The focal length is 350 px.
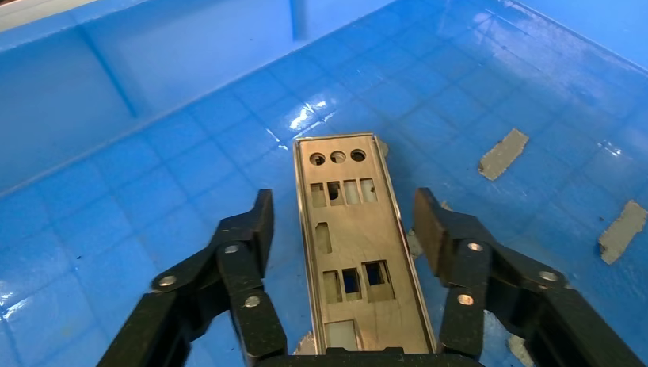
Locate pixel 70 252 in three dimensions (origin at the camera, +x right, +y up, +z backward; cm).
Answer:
(-14.0, -3.8, -18.8)

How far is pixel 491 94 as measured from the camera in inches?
9.76

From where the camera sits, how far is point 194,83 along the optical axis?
0.788 feet

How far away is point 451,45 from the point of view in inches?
10.94

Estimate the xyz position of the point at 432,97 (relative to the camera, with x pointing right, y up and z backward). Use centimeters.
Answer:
(7.8, 6.1, -24.8)

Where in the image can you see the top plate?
(356, 246)

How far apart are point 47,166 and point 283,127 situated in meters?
0.150

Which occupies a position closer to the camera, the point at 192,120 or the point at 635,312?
the point at 635,312

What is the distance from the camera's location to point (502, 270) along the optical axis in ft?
0.359

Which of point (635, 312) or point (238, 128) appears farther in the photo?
point (238, 128)

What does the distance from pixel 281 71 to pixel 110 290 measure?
184mm

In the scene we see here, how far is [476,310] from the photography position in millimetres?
88

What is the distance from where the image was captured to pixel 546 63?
265 mm

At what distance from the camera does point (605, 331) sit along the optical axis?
8.1 cm

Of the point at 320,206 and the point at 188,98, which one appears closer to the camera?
the point at 320,206

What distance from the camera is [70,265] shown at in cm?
18.3

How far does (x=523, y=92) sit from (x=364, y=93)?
0.114 meters

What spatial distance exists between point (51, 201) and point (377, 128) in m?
0.209
